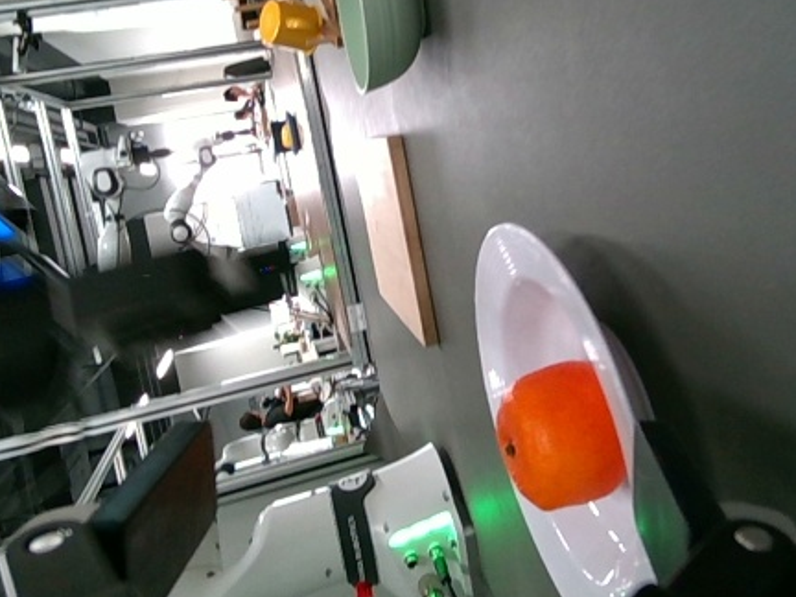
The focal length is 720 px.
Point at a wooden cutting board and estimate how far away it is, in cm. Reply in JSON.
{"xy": [384, 179], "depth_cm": 84.7}
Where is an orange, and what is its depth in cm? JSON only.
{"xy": [555, 428], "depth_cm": 32.2}
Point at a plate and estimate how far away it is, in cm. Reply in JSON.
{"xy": [535, 319], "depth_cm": 41.2}
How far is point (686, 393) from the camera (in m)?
0.298
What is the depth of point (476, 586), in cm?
81.3
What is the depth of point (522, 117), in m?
0.417
